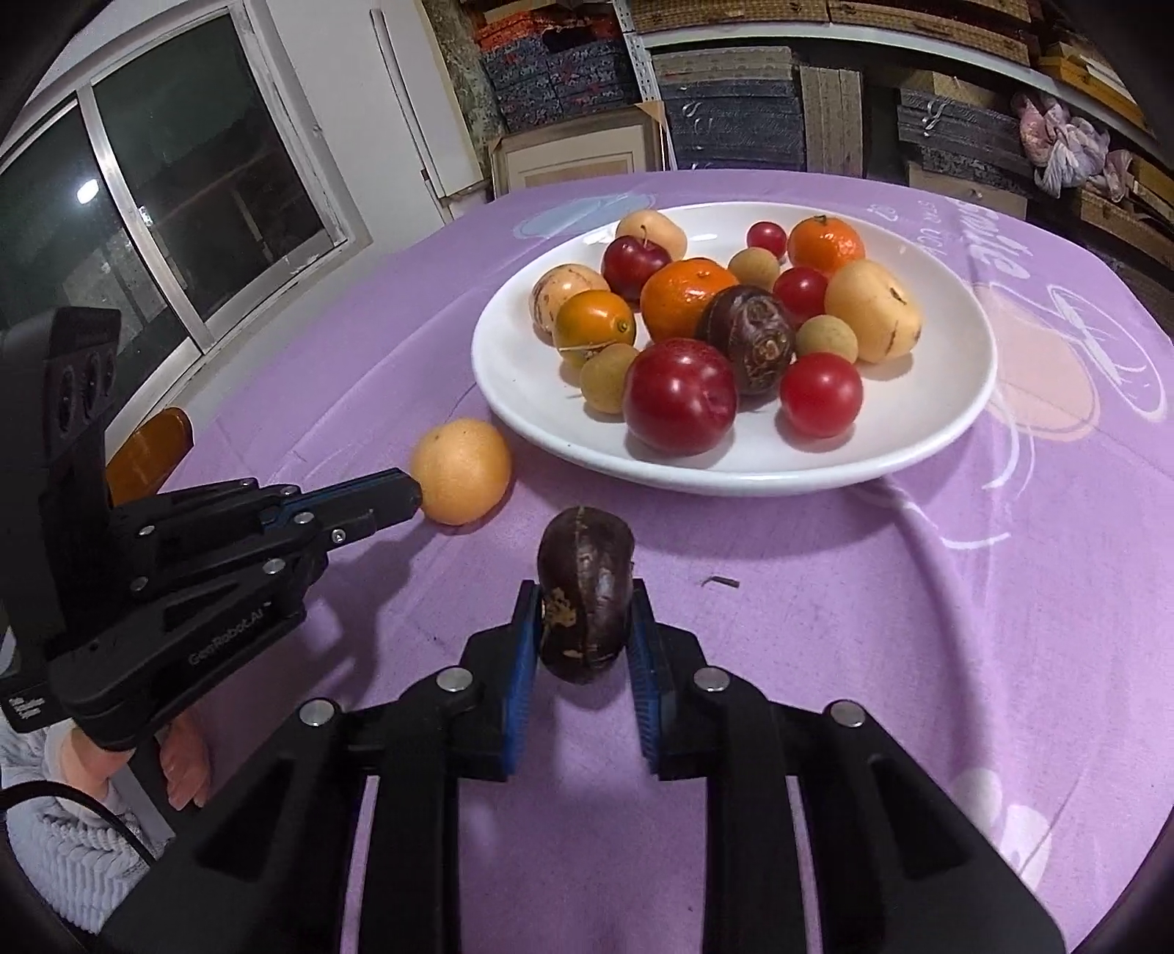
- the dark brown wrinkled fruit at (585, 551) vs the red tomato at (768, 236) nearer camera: The dark brown wrinkled fruit.
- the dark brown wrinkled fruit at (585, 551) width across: 0.02 metres.
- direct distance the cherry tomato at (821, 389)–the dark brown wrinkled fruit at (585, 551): 0.10 metres.
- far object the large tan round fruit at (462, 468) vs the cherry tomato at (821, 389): The large tan round fruit.
